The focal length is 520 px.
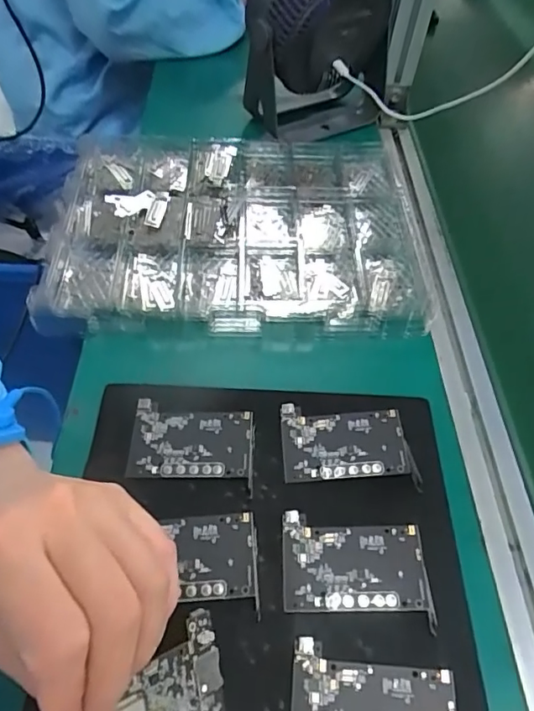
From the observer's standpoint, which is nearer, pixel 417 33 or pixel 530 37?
pixel 417 33

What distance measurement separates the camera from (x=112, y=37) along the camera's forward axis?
2.282 feet

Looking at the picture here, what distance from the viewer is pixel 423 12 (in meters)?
0.521

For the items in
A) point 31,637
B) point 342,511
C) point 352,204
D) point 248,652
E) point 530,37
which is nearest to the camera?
point 31,637

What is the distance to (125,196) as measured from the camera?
49.8cm

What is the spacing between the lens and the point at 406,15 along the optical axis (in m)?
0.531

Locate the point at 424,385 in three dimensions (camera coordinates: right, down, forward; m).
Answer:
(0.126, 0.024, 0.413)

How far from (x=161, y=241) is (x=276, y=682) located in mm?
365

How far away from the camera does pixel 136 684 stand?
214 mm

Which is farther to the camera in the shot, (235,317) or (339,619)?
(235,317)

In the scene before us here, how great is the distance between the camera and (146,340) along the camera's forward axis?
0.435m

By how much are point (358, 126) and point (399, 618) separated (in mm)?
537

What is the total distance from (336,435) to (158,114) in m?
0.649

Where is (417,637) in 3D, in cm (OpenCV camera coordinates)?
(8.7, 16.3, 29.8)

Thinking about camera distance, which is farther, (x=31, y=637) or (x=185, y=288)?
(x=185, y=288)

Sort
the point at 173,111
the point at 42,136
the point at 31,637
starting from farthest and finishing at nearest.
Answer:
1. the point at 42,136
2. the point at 173,111
3. the point at 31,637

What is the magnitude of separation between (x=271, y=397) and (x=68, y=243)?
245 millimetres

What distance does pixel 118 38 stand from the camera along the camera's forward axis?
2.263 ft

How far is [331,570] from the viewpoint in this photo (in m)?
0.317

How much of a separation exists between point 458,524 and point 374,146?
0.400 meters

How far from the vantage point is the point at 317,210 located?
517 millimetres

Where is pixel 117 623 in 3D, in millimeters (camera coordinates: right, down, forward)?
(-51, 92, 177)

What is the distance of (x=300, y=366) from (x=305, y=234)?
148mm
